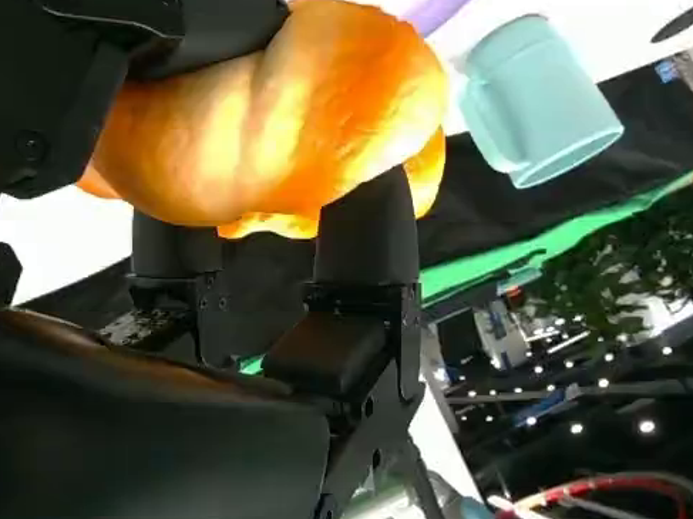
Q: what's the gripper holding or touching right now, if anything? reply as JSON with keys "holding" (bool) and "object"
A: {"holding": true, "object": "bread"}
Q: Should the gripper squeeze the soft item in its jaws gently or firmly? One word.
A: Gently
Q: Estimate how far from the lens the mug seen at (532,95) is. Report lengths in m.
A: 0.360
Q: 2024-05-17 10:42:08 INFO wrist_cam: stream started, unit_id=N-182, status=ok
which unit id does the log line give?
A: Unit N-182
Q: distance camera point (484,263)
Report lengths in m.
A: 0.956
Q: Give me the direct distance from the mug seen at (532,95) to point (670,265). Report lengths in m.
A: 4.283
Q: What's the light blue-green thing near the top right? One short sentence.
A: It's a mug lying at an angle in the view.
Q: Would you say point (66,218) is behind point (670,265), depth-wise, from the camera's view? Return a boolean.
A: False
